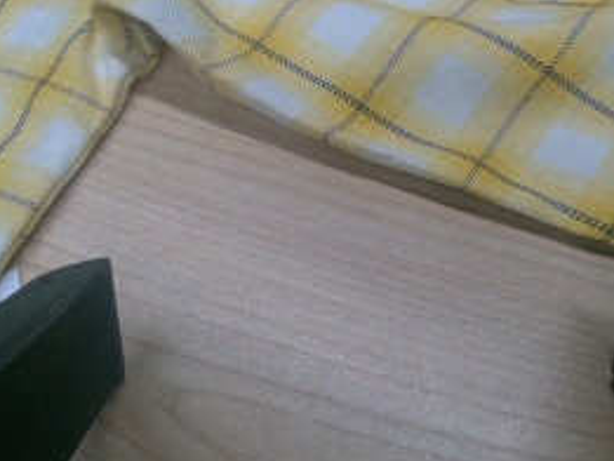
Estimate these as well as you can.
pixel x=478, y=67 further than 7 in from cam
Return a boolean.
false
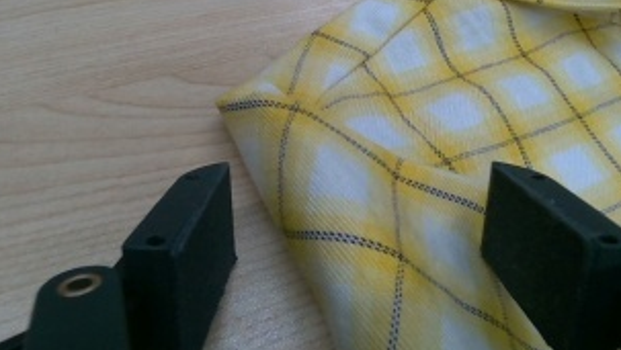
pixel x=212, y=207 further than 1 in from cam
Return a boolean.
true
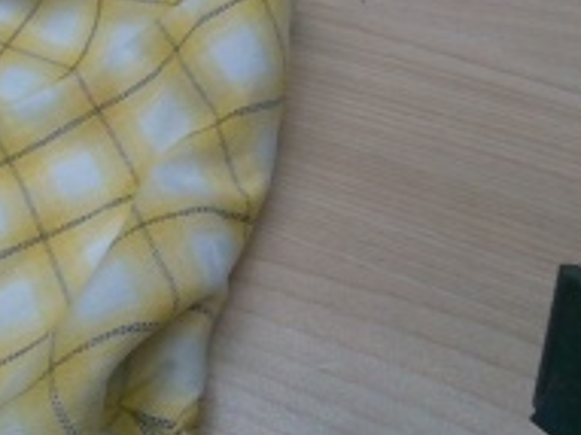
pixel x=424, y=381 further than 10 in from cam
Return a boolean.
false
